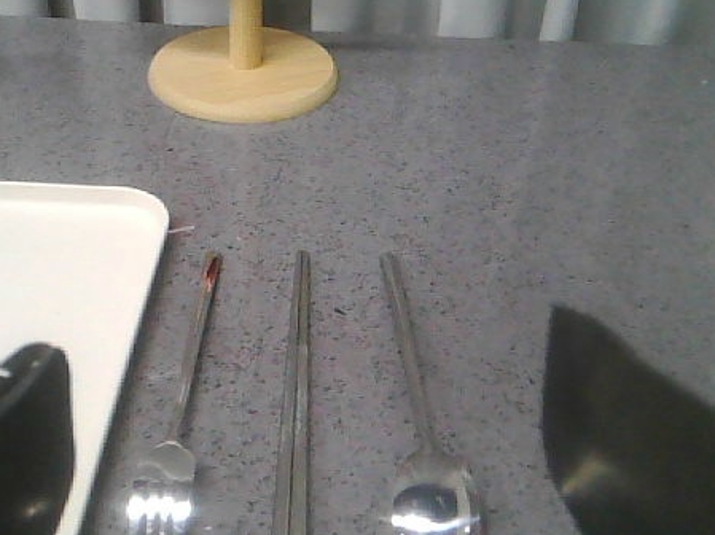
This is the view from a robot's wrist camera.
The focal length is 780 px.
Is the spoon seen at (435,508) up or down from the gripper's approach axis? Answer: Down.
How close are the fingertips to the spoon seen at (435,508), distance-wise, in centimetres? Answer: Approx. 23.1 centimetres.
